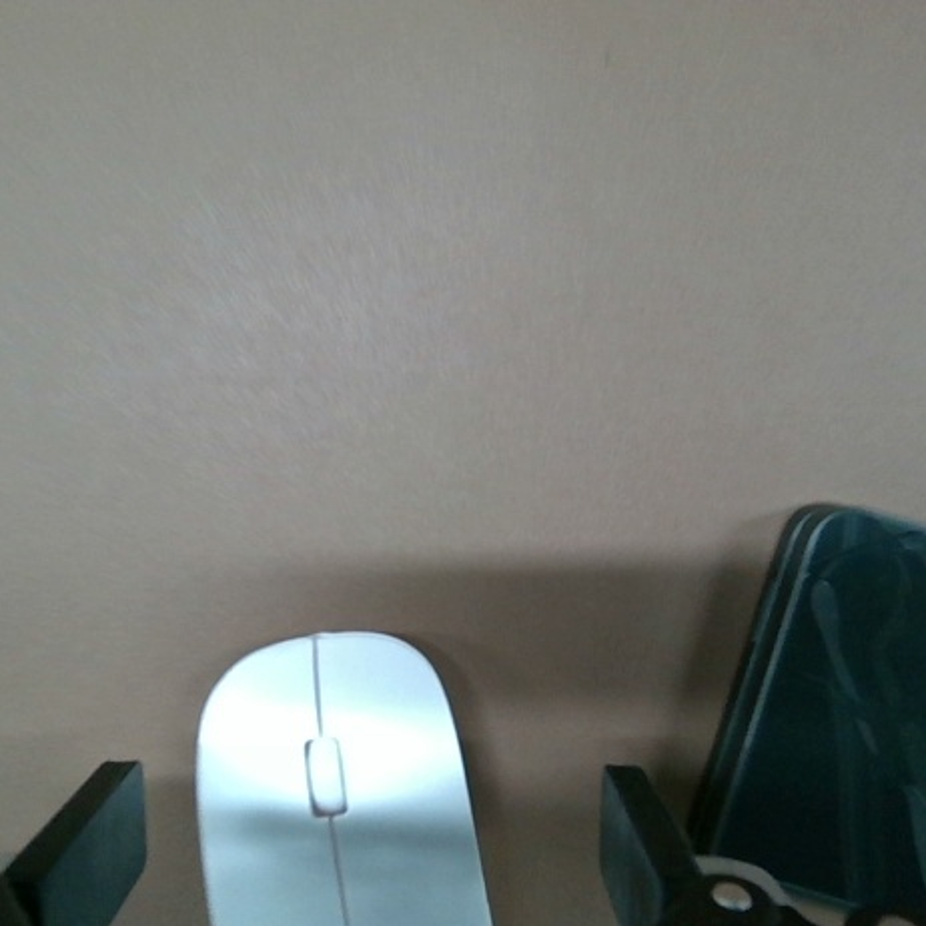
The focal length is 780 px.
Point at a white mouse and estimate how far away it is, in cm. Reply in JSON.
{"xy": [333, 800], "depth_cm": 16.3}
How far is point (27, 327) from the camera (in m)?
0.183
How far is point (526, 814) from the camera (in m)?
0.186
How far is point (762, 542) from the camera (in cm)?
18.1
